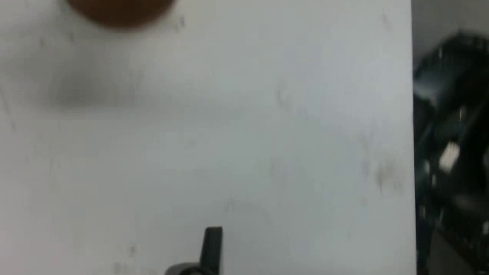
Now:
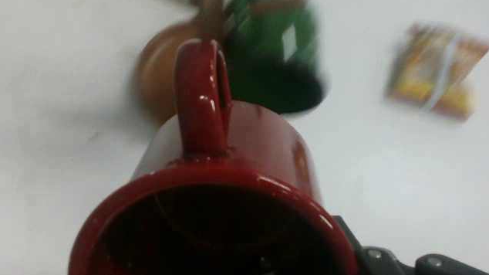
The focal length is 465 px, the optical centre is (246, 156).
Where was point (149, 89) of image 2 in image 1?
[73, 1]
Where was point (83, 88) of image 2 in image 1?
[21, 14]
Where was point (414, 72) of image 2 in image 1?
out of view
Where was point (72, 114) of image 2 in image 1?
[18, 37]
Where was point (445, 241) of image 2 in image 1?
[337, 62]
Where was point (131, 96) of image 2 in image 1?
[61, 11]
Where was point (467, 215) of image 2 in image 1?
[352, 38]
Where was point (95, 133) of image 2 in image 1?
[40, 47]
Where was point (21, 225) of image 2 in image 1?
[3, 129]
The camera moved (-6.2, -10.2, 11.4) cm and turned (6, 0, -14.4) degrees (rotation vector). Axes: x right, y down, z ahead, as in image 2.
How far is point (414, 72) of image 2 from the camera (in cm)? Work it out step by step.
In image 1: out of view, so can't triangulate
Depth ≈ 47.2 cm
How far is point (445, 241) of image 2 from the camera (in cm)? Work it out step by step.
In image 1: (337, 62)
Lens distortion: small
Corrected for the turn = (337, 62) rotated by (-6, 0, 14.4) degrees = (350, 136)
Disparity in y = 136 − 241 = -105 px
Pixels from centre = 136 − 156 = -20 px
Depth = (focal length × move down − pixels from centre × move ahead) / disparity = (465 × (-10.2) − (-20) × 11.4) / (-105) = (-4743 − (-228)) / (-105) = -4515 / (-105) = 43.0 cm
